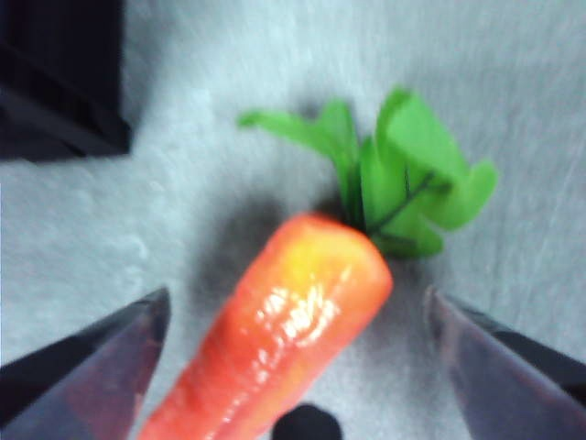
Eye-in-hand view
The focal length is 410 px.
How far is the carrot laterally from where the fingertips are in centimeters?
0.7 centimetres left
